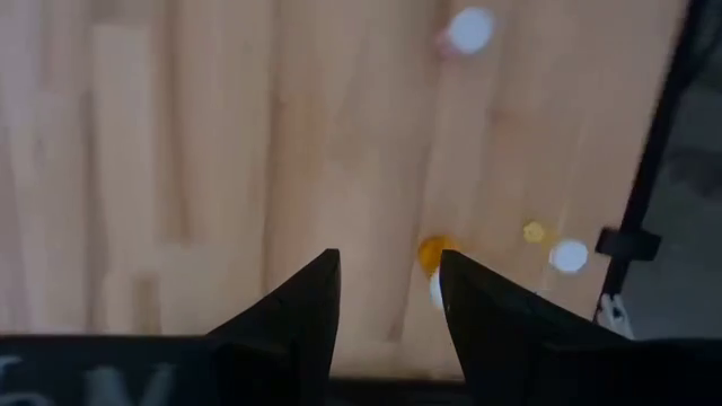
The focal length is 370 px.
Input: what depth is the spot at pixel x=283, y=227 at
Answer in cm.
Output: 32.5 centimetres
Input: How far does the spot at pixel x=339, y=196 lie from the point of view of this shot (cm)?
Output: 32.2 centimetres
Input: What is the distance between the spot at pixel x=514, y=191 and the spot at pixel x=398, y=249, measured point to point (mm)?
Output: 119 millimetres
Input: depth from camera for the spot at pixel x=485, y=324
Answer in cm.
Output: 7.8 centimetres
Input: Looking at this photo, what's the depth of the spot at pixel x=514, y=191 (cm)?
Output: 33.4 centimetres
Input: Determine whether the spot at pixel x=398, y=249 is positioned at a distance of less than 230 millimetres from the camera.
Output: no
